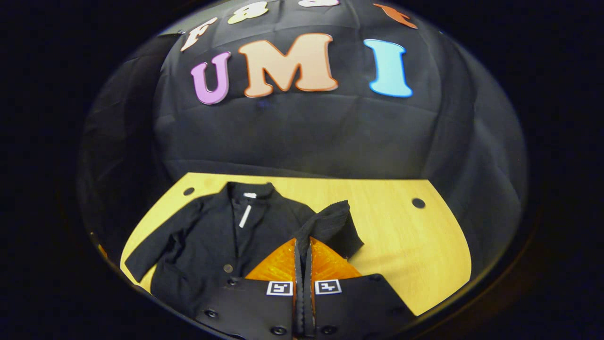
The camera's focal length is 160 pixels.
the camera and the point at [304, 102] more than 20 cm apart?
yes
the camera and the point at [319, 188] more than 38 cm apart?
yes
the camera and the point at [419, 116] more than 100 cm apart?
no
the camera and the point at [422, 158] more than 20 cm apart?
yes
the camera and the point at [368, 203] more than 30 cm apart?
yes
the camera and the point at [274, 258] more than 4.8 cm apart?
yes
